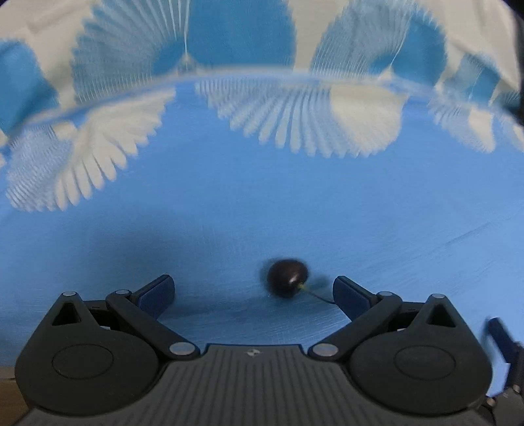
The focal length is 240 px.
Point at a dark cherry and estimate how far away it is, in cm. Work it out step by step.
Location: (286, 274)
Edges: (274, 293), (297, 260)
Apparent size = sqrt((297 - 274)^2 + (293 - 260)^2) = 40 px
Actual size: about 2.5 cm
Depth = focal length * actual size / apparent size = 240 * 2.5 / 40 = 15.0 cm
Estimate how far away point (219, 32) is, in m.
0.210
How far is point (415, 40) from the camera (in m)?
0.234
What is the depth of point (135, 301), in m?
0.091
